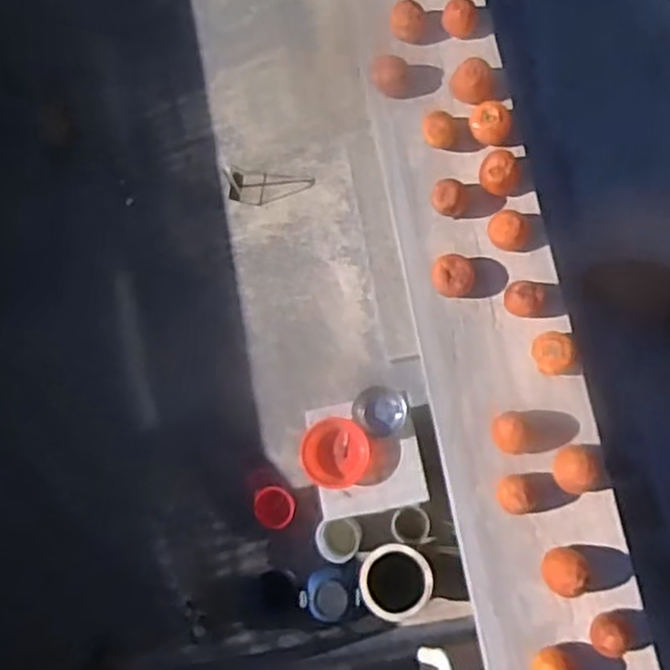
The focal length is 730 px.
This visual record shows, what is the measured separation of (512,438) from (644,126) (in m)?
0.722

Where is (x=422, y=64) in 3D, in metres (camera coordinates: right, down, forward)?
(0.126, -0.385, 1.020)

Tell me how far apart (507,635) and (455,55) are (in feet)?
2.493

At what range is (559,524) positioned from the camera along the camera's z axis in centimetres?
87.5

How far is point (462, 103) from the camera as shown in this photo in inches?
38.69

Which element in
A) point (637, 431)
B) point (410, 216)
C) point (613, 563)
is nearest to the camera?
point (613, 563)

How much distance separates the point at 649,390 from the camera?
1199 mm

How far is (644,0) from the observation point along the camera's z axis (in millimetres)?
1316

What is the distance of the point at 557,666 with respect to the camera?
806mm

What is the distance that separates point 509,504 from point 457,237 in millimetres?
342

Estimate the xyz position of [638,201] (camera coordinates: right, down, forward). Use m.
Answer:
(0.522, -0.229, 1.228)

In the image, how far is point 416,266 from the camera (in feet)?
3.133

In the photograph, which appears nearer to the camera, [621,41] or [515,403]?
[515,403]

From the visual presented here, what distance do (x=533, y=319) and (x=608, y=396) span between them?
1.235 ft

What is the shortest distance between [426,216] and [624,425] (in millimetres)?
527

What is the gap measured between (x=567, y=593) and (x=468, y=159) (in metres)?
0.559

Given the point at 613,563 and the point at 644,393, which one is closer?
the point at 613,563

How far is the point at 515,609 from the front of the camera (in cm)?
86.1

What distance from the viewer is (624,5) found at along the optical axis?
1.308m

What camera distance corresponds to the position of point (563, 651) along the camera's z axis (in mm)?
832

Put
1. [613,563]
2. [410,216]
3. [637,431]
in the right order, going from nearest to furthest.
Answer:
[613,563]
[410,216]
[637,431]

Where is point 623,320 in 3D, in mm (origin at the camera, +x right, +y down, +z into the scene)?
(483, -24, 1204)

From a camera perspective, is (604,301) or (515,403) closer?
(515,403)
